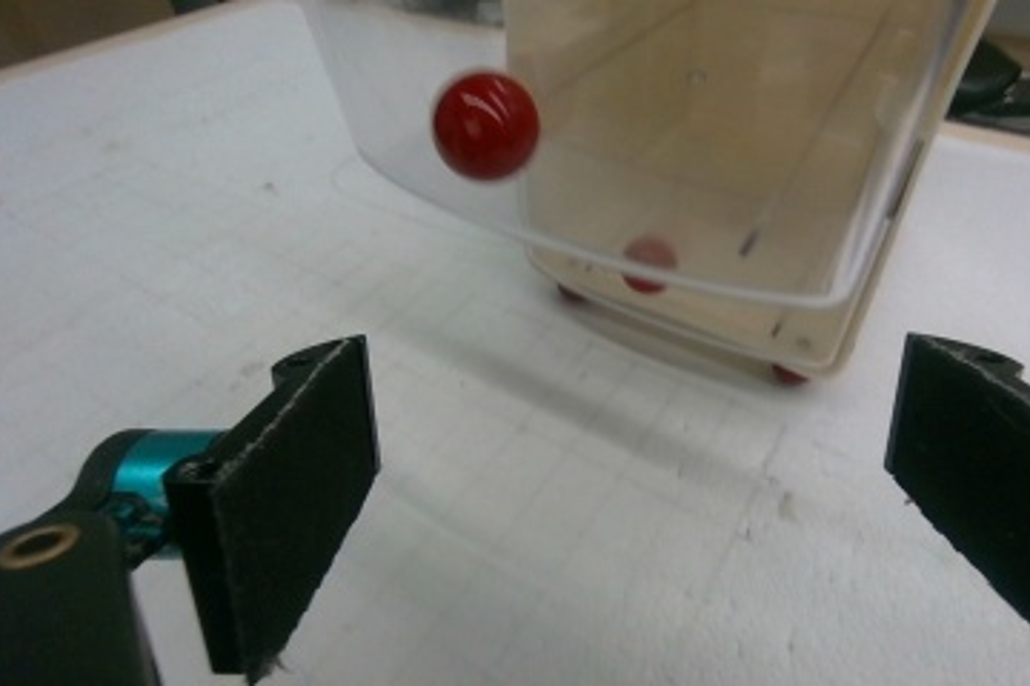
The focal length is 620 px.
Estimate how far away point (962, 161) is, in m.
0.343
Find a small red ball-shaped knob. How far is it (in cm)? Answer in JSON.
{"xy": [484, 118], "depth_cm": 9.5}
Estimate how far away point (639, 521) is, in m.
0.188
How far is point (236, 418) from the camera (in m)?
0.218
